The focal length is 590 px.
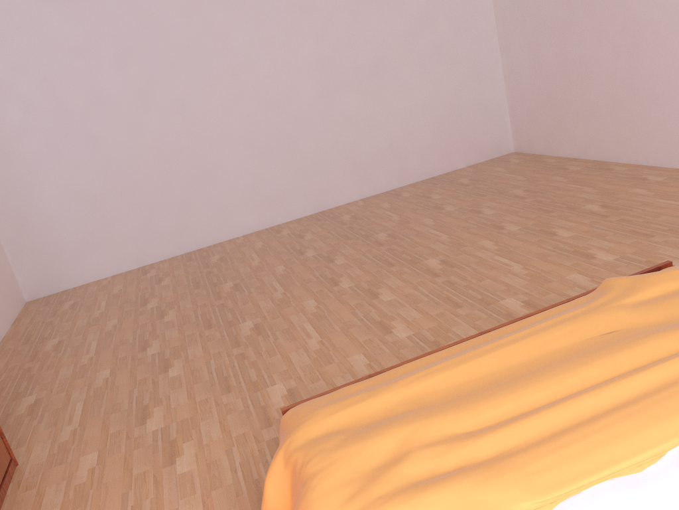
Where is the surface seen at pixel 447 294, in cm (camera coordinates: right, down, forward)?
(54, 20, 296)

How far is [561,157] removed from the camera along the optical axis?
17.0 ft

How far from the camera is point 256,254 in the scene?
4.49 m

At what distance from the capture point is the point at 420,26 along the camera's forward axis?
5.28 metres

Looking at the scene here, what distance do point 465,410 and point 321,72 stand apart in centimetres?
419

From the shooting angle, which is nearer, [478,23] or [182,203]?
[182,203]

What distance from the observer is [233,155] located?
198 inches

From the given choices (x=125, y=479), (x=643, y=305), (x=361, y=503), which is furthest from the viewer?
(x=125, y=479)

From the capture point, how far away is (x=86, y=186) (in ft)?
15.5

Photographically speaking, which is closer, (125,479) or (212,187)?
(125,479)

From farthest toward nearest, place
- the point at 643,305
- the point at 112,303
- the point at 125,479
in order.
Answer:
the point at 112,303 > the point at 125,479 > the point at 643,305

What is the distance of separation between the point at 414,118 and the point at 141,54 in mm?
2424

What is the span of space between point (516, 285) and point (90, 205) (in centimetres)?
349

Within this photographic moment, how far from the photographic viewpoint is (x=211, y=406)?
2.45m

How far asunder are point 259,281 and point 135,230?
162 centimetres

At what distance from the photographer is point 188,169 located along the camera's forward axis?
4935 mm

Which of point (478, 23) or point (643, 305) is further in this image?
point (478, 23)

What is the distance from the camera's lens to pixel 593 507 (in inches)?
42.7

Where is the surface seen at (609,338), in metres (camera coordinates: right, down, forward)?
(0.74, 0.23, 1.61)

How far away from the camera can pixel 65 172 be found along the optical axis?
4650mm

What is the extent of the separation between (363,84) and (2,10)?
2.85m

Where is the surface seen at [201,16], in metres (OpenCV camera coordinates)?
(-1.10, -1.91, 4.71)

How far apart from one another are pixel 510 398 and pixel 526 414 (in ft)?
0.25
